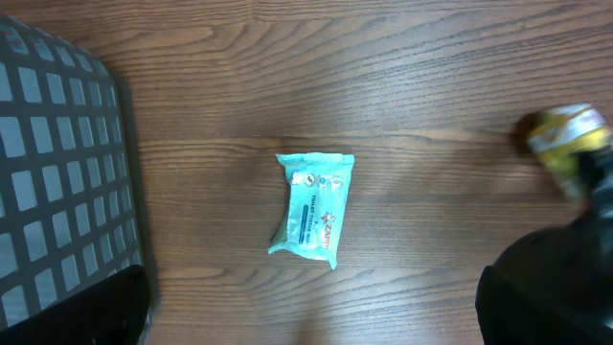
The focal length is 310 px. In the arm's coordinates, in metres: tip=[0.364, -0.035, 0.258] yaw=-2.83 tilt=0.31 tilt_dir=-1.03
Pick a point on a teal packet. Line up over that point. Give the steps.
Teal packet: pixel (318, 172)
Where the gripper would land: (324, 168)
Gap right in the image ≈ -0.007 m
Gap up in the image ≈ -0.004 m
Image right, in the arm's axes = (cos(yaw), sin(yaw)) = (cos(-2.83), sin(-2.83)) = (-0.952, -0.307)
Image up, in the arm's axes = (-sin(yaw), cos(yaw)) = (0.307, -0.952)
Move = gap right × image right + gap up × image up = -0.007 × (-0.952, -0.307) + (-0.004) × (0.307, -0.952) = (0.005, 0.006) m
New position = tip + move = (0.364, -0.035) + (0.005, 0.006) = (0.369, -0.029) m
Distance to move = √(0.005² + 0.006²) = 0.008 m
Already lined up (within 0.02 m)? 0.008 < 0.02, so yes
